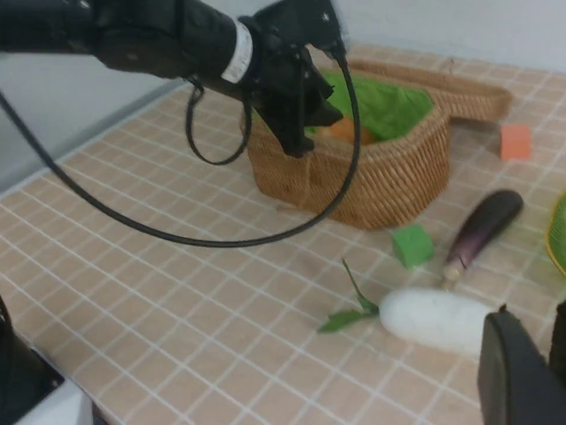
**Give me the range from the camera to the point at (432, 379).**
Approximately 49.2 cm.

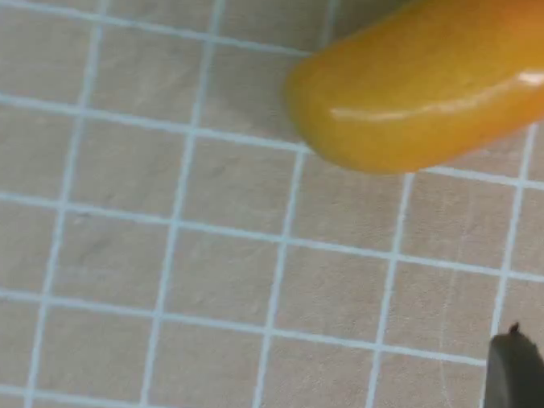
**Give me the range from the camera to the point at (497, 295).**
Approximately 31.0 cm.

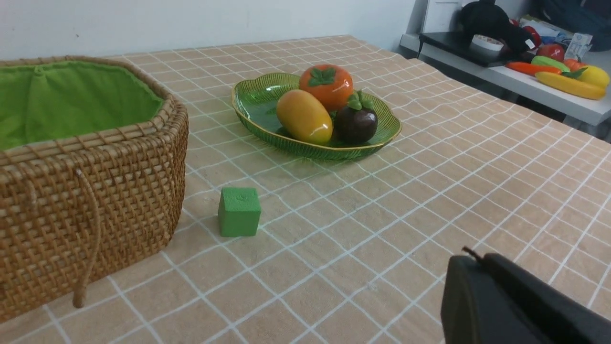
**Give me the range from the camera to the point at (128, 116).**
Approximately 41.3 cm.

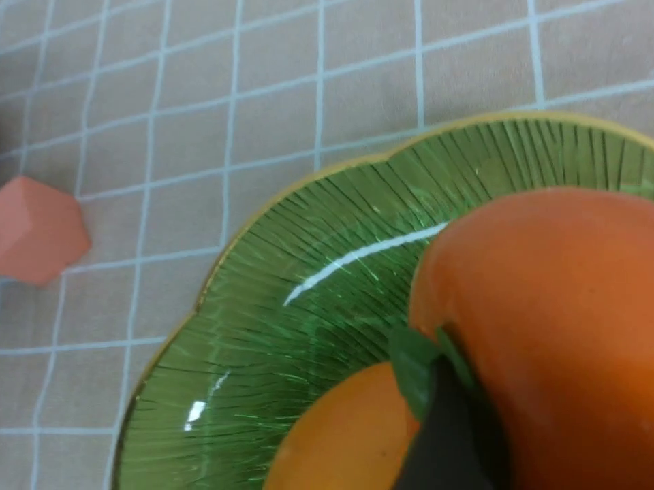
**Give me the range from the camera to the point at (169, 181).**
Approximately 31.9 cm.

